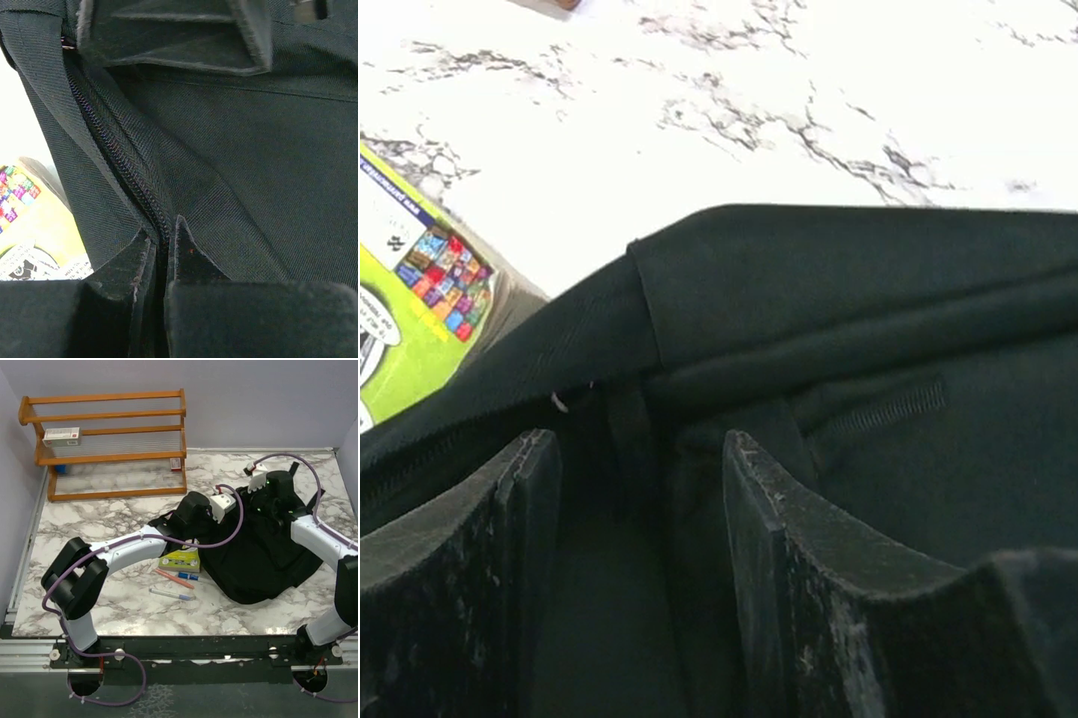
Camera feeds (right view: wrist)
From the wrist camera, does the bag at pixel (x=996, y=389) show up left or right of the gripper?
Right
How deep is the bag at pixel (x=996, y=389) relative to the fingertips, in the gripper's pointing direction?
1.8 inches
